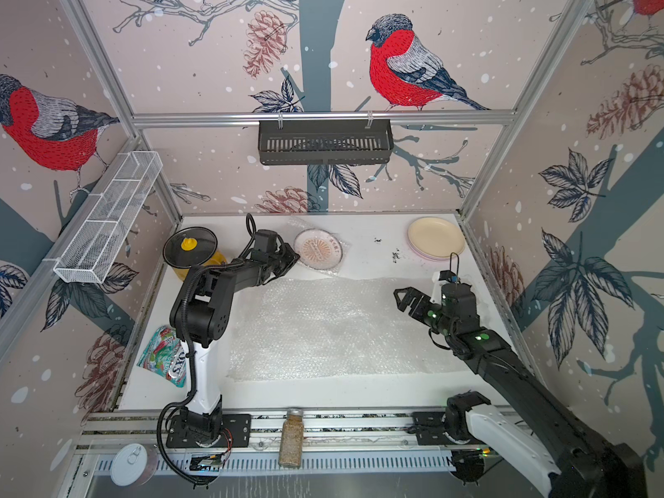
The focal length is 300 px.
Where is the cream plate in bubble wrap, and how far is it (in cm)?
(431, 236), 113.8 cm
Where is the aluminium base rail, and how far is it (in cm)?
(338, 443), 73.3 cm
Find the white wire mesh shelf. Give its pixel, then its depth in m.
(89, 257), 0.708 m
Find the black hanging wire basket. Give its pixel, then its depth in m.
(369, 141), 0.958 m
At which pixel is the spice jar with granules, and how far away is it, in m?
(290, 453), 0.673 m
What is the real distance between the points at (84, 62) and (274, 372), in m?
0.958
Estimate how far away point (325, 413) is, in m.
0.778
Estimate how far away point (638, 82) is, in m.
0.577
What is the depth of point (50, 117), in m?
0.682
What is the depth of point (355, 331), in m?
0.893
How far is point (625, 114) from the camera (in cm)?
60.1
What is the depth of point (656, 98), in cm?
54.4
